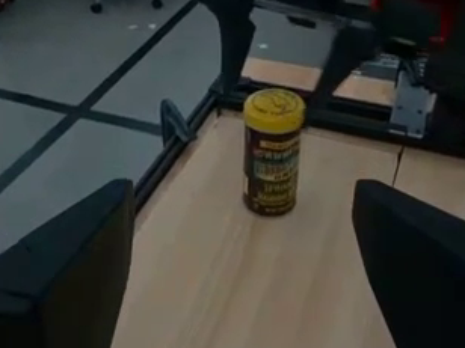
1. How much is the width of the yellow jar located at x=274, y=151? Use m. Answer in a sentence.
Side to side, the width of the yellow jar located at x=274, y=151 is about 0.046 meters.
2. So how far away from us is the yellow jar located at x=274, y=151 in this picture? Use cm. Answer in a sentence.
The camera sees the yellow jar located at x=274, y=151 at a depth of 40.0 centimeters.
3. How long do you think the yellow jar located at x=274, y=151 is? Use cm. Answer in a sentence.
From one end to the other, the yellow jar located at x=274, y=151 is roughly 11.4 centimeters.
